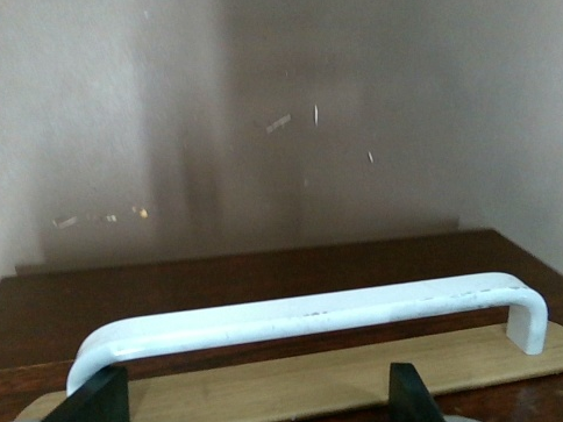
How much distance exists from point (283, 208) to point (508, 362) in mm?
165

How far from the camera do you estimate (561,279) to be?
259mm

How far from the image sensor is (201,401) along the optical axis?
0.157 meters

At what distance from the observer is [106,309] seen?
237 millimetres

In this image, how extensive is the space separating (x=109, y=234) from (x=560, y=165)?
1.045 ft

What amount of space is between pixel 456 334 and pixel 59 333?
18.2 centimetres

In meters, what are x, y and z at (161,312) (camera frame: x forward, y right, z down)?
(0.233, -0.062, 0.052)

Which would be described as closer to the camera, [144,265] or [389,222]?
[144,265]

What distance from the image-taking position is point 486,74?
0.291 m

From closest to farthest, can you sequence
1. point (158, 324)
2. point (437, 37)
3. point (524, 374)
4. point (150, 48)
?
point (158, 324)
point (524, 374)
point (150, 48)
point (437, 37)

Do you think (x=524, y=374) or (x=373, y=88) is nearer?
(x=524, y=374)

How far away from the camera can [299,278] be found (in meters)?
0.265

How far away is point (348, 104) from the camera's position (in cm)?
28.2

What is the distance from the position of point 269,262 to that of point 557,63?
234mm

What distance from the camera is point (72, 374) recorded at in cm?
13.9

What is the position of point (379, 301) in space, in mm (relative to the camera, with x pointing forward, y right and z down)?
(151, 33, 30)

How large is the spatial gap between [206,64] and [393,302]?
0.177 m

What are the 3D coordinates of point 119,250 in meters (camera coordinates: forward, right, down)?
(0.288, -0.103, 0.025)

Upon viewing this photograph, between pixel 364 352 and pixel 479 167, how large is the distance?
193 mm

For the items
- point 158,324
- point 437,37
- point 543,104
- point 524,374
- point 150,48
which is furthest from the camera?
point 543,104

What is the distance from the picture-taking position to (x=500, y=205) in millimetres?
329

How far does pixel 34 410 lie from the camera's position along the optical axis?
0.165 metres
